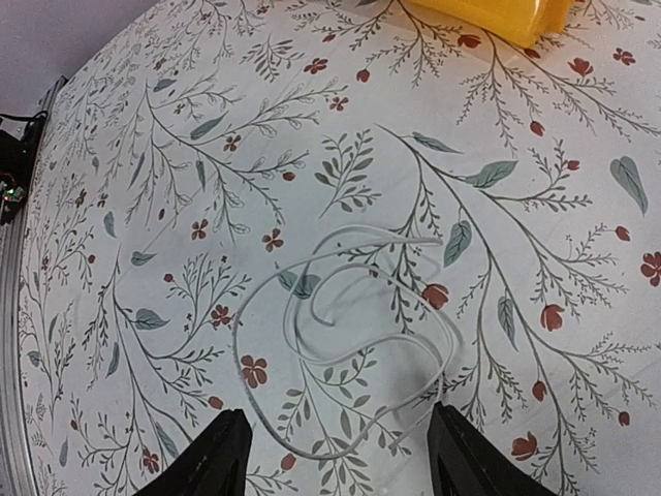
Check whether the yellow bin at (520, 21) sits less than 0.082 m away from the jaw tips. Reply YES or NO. NO
